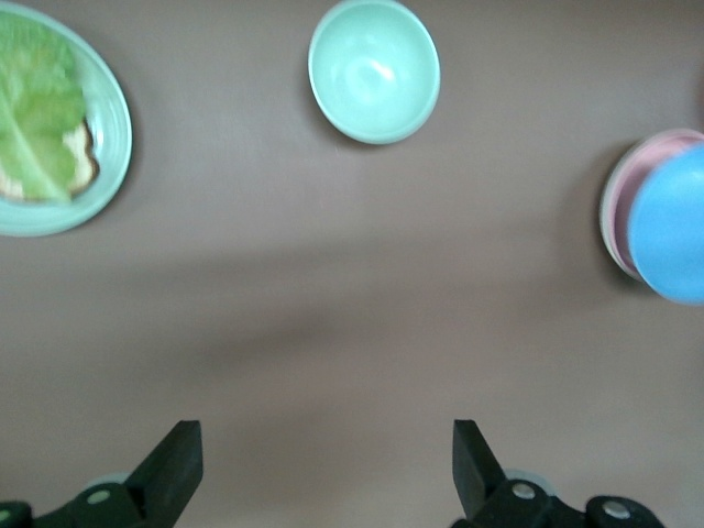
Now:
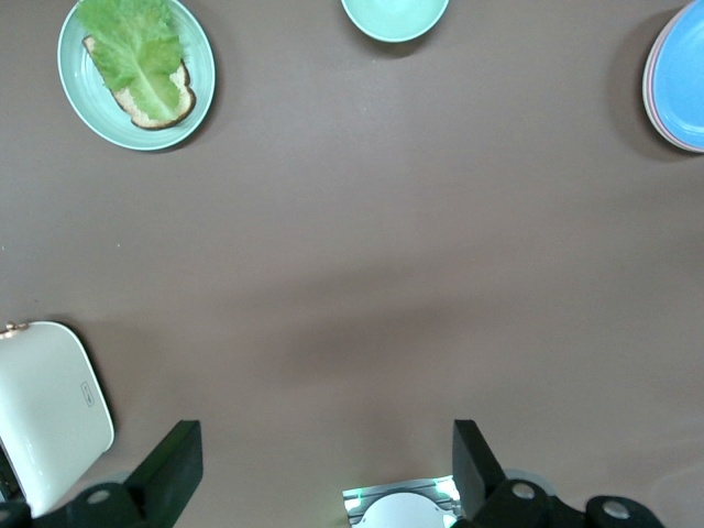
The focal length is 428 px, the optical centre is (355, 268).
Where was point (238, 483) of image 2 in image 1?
out of view
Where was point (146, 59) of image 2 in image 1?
[28, 114]
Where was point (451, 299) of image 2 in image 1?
[401, 421]
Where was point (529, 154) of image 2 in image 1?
[493, 267]
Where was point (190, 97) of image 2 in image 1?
[92, 167]
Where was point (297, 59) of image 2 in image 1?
[243, 137]
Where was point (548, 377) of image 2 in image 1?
hidden
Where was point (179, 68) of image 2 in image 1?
[79, 128]
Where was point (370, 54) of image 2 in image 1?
[333, 144]
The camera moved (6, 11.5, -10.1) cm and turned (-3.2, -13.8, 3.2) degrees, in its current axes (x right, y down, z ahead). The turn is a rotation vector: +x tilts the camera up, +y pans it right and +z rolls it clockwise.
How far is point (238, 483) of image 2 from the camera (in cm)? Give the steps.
Match in image 1: out of view, so can't triangulate
Estimated depth ≈ 70.9 cm
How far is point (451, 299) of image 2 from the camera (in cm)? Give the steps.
Match in image 1: (401, 421)
Lens distortion: small
Corrected for the turn = (401, 421) rotated by (3.2, 13.8, -3.2) degrees = (517, 397)
Shift in y = 397 − 299 = 98 px
Pixels from centre = 397 − 268 = 129 px
Depth = (focal length × move down − pixels from centre × move ahead) / shift = (428 × 11.5 − 129 × (-10.1)) / 98 = (4922 − (-1302.9)) / 98 = 6224.9 / 98 = 63.5 cm
